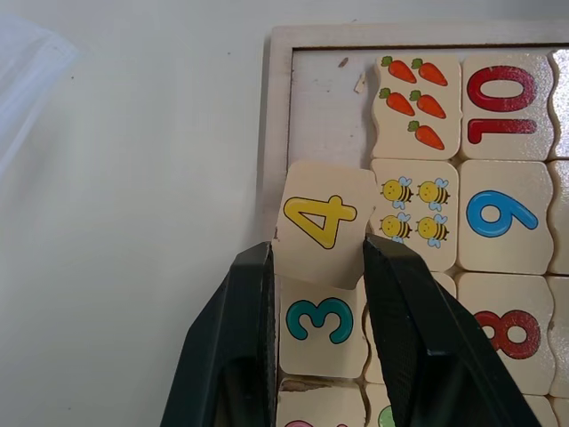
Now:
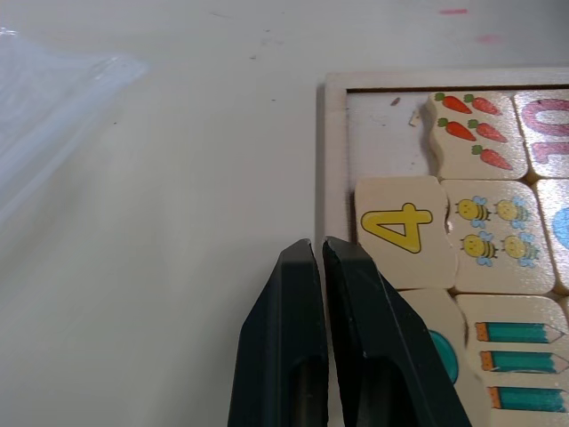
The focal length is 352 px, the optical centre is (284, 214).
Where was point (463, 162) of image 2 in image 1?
[397, 140]
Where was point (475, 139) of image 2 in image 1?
[414, 113]
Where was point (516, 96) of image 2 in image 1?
[466, 62]
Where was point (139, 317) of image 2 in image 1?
[108, 277]
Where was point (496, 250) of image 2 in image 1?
[410, 230]
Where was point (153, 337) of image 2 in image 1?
[121, 294]
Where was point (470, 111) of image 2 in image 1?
[415, 80]
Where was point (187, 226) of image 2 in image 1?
[141, 197]
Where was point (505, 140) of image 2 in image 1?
[443, 116]
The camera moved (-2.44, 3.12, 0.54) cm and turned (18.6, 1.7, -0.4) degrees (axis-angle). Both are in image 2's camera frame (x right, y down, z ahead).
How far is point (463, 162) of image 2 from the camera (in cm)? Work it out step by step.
In image 1: (397, 140)
Lens distortion: small
Without the rotation = (397, 140) rotated by (-18.6, -1.7, 0.4) degrees = (384, 256)
Disparity in y = 256 - 162 = 94 px
Pixels from centre = 256 - 214 = 42 px
Depth = (focal length · move down - pixels from centre · move ahead) / disparity = (352 · 3.12 - 42 · 0.54) / 94 = (1098.24 - 22.68) / 94 = 1075.56 / 94 = 11.4 cm
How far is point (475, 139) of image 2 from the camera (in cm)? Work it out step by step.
In image 1: (414, 113)
Lens distortion: small
Without the rotation = (414, 113) rotated by (-18.6, -1.7, 0.4) degrees = (398, 231)
Disparity in y = 231 - 139 = 92 px
Pixels from centre = 231 - 214 = 17 px
Depth = (focal length · move down - pixels from centre · move ahead) / disparity = (352 · 3.12 - 17 · 0.54) / 92 = (1098.24 - 9.18) / 92 = 1089.06 / 92 = 11.8 cm
